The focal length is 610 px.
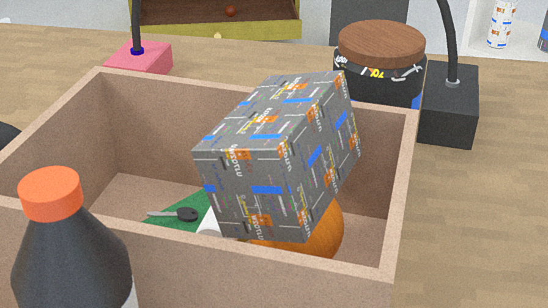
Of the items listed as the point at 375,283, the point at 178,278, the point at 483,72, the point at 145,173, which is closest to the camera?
the point at 375,283

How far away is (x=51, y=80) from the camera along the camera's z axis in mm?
798

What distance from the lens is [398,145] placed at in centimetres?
52.2

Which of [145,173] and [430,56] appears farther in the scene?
[430,56]

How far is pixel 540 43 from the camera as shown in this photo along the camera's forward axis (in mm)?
1584

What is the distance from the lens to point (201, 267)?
38.8 cm

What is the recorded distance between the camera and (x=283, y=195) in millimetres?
396

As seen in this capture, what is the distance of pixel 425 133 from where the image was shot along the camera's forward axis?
670 millimetres

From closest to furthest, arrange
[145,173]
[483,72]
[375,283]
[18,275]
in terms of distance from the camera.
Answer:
[18,275]
[375,283]
[145,173]
[483,72]

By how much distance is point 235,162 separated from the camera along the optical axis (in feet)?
1.310

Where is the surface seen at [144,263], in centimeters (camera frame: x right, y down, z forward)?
(-8.6, 7.2, 40.1)

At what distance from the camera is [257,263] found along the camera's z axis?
372mm

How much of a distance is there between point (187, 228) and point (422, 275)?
20.5cm

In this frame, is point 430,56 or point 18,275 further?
point 430,56

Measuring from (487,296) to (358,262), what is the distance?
0.108 meters

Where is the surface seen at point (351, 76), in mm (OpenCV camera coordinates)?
(71, -71, 555)

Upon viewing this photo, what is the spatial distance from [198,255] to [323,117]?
13.4cm

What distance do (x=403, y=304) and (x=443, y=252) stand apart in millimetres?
74

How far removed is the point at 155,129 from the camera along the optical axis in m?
0.585

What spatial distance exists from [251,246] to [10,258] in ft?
0.613

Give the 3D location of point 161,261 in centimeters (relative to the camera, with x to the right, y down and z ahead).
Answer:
(-7.3, 7.0, 39.5)

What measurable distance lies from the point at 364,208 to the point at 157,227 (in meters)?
0.241

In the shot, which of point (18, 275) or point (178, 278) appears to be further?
point (178, 278)
